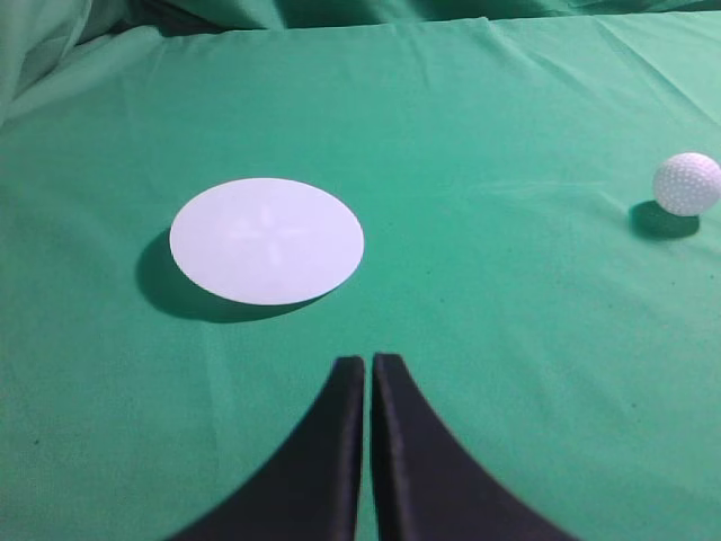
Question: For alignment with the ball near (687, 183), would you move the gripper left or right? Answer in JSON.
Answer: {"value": "right"}

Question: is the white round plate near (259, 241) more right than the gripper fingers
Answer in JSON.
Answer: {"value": false}

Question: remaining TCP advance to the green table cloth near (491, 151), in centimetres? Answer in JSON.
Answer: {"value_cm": 33.5}

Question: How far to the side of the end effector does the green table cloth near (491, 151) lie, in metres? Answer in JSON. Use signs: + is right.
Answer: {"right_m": 0.098}

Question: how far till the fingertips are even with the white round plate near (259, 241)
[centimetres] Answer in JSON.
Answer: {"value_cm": 22.2}

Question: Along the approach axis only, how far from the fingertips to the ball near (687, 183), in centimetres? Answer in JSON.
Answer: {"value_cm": 23.8}

